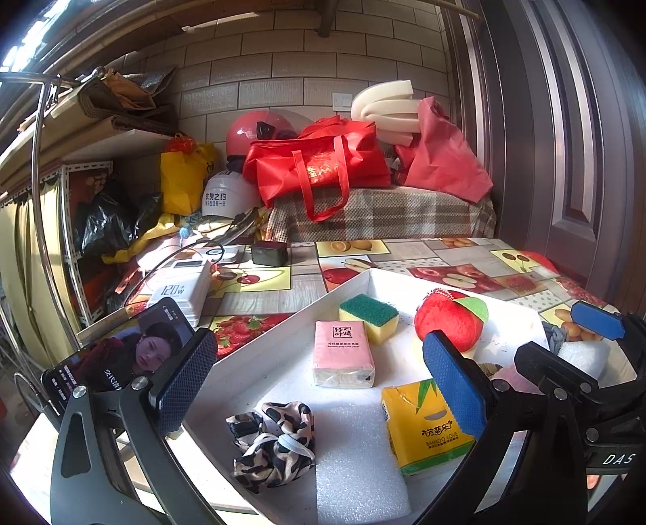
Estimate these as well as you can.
Looking at this photo, what's the depth of point (223,420)?
6.1 inches
I need the actual distance from point (135,268) to point (223,420), not the on-screen one.
31.4 inches
Which is nearer in depth, point (212,415) or point (513,196)?
Point (212,415)
From where the camera is, is point (371,126) the more distant one compared to point (296,410)? Yes or no?
Yes
Distance between point (212,415) and point (513,196) please
38.5 inches
